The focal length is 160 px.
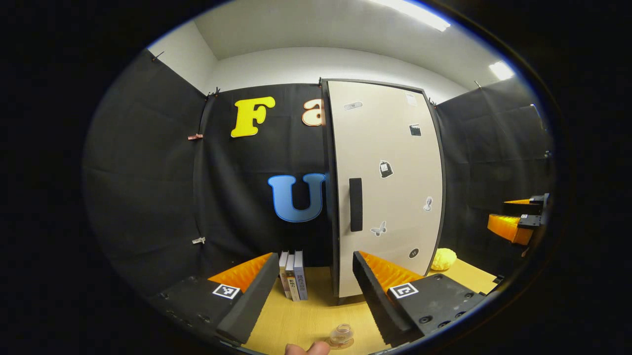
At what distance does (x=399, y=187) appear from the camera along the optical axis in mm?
387

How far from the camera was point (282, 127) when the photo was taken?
35.02 inches

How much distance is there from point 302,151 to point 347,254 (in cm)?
67.4

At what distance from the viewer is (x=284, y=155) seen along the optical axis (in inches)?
34.56

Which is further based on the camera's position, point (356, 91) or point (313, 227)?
point (313, 227)

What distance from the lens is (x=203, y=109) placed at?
0.807 meters

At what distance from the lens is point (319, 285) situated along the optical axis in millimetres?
629

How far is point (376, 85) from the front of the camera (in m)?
0.402

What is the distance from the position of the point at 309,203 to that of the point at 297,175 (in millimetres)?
189

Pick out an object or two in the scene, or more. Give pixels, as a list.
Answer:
- bottle (341, 334)

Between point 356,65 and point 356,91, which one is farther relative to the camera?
point 356,65

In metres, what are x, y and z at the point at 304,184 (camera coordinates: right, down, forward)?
(-0.057, 0.031, 0.872)

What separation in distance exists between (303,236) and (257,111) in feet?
3.022

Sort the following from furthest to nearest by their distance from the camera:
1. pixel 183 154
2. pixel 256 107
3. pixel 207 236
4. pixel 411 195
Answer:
pixel 256 107 → pixel 207 236 → pixel 183 154 → pixel 411 195

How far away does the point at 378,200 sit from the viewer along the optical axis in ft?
1.272

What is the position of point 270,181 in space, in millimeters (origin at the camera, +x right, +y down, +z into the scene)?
(-247, 13, 857)

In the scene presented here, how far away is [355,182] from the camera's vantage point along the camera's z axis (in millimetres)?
382

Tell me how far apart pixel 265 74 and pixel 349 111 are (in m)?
1.003
